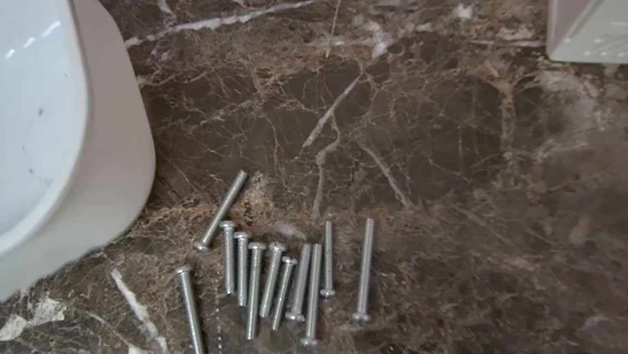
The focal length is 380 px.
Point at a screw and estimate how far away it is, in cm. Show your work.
Location: (201, 243)
Opposite edges: (198, 249), (246, 174)
Size in pixels = √((246 − 198)² + (249 − 174)²) = 89 px
True size ≈ 4.3 cm
Depth = focal length × true size / size in pixels = 380 × 4.3 / 89 = 18.4 cm
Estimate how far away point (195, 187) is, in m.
0.20
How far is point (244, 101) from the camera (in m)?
0.20
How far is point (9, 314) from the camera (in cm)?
21.3
